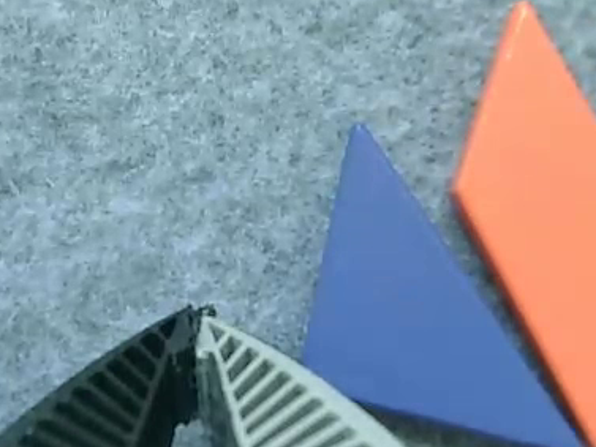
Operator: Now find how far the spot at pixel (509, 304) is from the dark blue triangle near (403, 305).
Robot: roughly 0.7 in
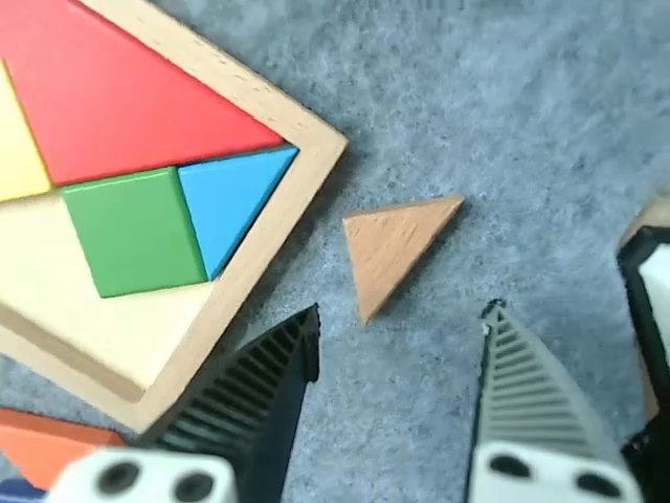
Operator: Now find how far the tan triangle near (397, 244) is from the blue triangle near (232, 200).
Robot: roughly 1.9 in
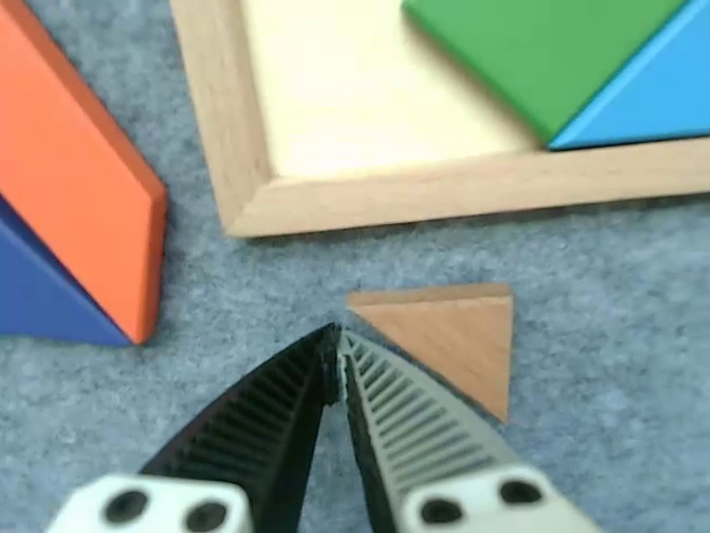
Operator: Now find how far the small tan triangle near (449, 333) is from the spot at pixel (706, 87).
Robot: roughly 2.5 in
